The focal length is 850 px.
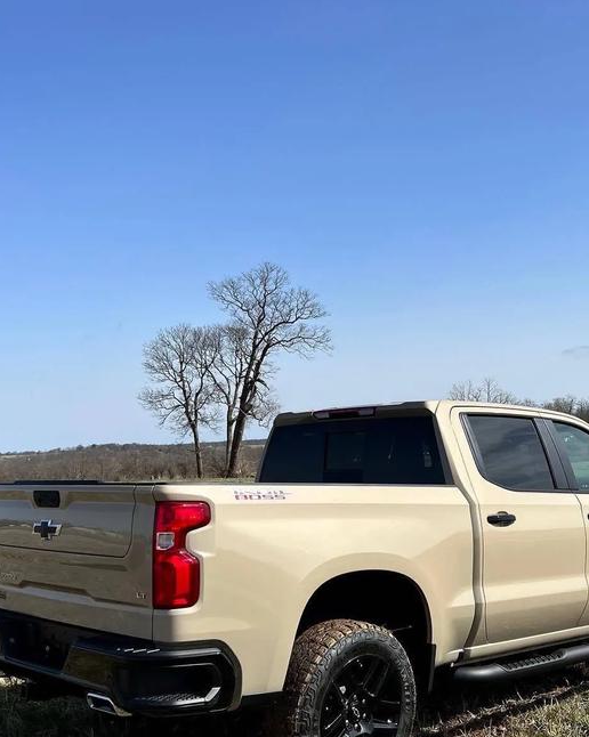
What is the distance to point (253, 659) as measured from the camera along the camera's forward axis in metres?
3.50

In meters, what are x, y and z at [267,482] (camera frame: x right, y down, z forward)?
(-0.18, 0.76, 5.59)

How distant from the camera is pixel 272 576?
141 inches

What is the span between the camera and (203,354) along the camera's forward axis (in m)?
58.6

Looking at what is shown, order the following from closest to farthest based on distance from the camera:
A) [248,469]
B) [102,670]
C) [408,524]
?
[102,670] < [408,524] < [248,469]

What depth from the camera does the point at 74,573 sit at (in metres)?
3.84

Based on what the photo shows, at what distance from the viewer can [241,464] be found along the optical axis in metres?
57.2

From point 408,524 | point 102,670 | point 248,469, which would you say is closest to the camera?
point 102,670

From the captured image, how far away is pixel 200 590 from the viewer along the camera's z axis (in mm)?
3367

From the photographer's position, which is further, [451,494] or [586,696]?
[586,696]

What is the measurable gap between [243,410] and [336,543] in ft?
170

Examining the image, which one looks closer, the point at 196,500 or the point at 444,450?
the point at 196,500

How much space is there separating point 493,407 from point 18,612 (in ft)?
9.43

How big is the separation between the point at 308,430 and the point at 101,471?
142 ft

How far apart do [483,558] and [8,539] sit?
2487mm

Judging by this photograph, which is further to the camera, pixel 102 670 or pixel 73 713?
pixel 73 713

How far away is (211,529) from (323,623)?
0.87 m

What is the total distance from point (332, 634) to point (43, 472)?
142 feet

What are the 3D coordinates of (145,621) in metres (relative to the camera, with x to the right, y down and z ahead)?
(-0.60, 1.02, 3.40)

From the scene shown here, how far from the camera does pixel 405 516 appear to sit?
4.18 metres

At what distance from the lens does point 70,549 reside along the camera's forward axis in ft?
12.7

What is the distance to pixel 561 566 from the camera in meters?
4.92

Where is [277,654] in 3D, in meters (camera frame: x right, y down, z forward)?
(-0.07, 1.23, 3.59)
